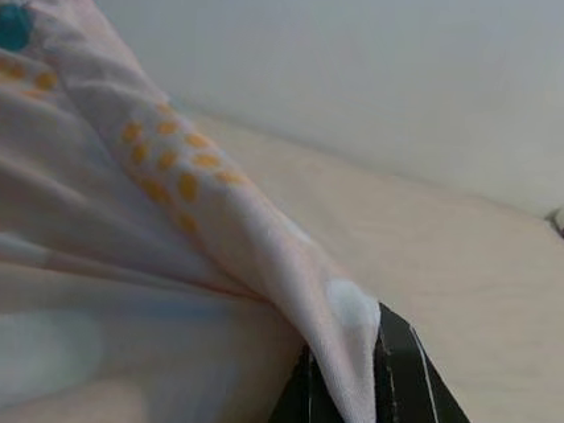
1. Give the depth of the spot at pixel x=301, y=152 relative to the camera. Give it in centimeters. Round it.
102 cm
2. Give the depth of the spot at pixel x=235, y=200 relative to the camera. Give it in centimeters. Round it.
11 cm
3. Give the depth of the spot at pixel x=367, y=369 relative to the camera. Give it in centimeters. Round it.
8 cm
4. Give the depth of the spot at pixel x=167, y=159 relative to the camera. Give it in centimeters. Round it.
13 cm
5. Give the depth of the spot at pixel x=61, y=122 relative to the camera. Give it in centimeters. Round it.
16 cm
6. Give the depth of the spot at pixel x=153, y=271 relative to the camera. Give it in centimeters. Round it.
12 cm
